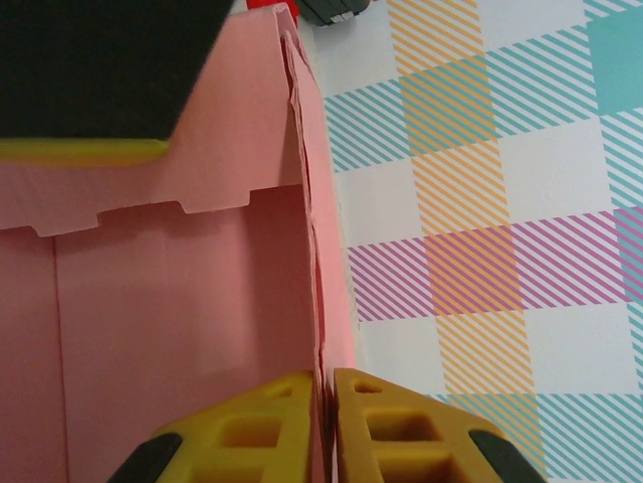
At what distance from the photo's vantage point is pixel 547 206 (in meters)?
0.38

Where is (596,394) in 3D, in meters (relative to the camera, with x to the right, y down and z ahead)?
(0.264, 0.144, 0.369)

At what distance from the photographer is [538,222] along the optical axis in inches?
14.92

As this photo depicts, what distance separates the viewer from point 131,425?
5.50 inches

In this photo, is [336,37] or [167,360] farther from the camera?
[336,37]

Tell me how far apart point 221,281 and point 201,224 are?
0.02 metres

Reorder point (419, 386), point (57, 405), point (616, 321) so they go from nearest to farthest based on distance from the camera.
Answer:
point (57, 405) → point (616, 321) → point (419, 386)

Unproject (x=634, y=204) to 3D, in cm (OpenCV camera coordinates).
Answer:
(28.3, -3.4, 34.8)

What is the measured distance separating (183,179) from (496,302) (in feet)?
1.23

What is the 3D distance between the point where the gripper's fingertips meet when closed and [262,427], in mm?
25

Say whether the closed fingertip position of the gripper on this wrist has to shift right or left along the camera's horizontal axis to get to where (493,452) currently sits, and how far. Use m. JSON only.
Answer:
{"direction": "right", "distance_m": 0.024}

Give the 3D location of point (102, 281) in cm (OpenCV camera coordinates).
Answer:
(-7.5, 1.4, 13.8)

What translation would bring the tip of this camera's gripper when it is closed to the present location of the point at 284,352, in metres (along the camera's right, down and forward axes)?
(-0.012, 0.001, 0.037)

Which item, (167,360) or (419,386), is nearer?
(167,360)

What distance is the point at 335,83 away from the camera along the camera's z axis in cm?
44.4

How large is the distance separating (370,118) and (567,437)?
1.244ft

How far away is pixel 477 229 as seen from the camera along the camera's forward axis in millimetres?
400

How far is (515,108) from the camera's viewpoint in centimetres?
37.9

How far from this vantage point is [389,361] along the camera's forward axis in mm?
445

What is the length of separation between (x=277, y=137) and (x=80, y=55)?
0.05 metres

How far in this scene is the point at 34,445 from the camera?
4.90 inches

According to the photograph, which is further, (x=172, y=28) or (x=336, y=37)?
(x=336, y=37)

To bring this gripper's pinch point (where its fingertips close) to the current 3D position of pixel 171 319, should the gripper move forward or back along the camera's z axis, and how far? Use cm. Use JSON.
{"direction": "forward", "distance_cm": 4.4}

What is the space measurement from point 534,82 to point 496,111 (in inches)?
1.59

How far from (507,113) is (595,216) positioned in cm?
12.6

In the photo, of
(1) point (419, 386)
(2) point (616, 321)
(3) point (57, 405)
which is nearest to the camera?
(3) point (57, 405)

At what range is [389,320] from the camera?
0.44 meters
